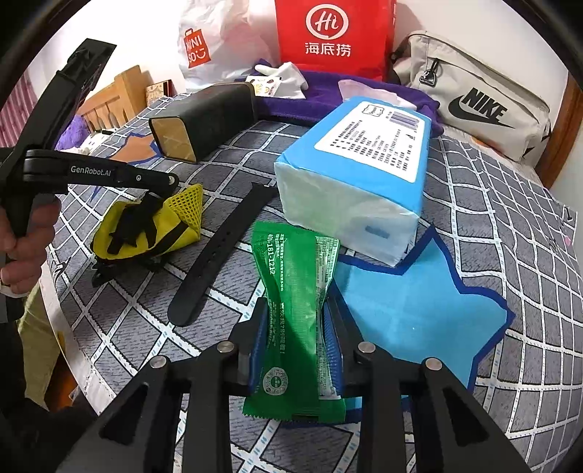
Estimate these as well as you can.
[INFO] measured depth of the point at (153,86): 59.6 cm.
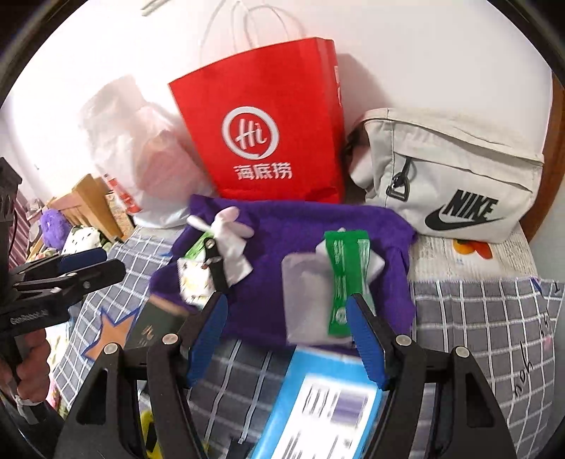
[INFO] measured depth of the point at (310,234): 33.3 cm.
